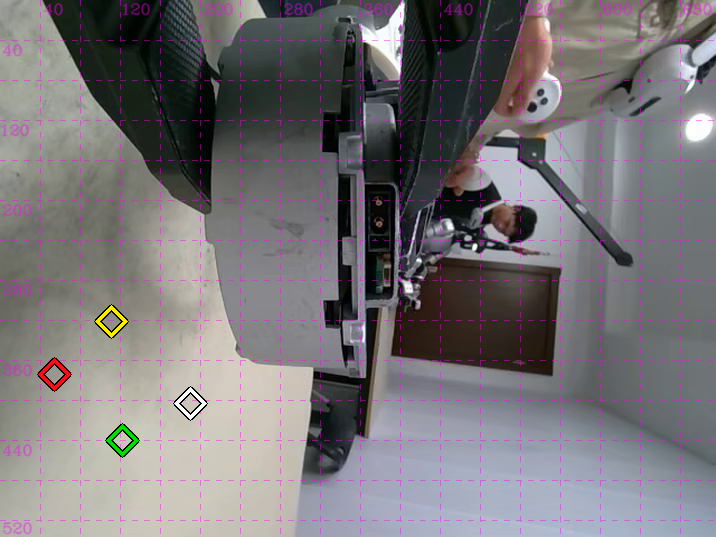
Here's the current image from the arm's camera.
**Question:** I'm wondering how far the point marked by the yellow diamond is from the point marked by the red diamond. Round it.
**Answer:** 3 centimetres

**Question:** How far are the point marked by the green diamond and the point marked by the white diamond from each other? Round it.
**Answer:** 5 centimetres

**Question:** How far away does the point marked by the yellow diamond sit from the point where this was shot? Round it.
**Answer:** 18 centimetres

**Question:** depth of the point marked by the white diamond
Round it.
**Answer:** 24 centimetres

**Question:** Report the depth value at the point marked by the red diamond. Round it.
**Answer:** 15 centimetres

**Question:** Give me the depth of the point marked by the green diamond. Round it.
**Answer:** 19 centimetres

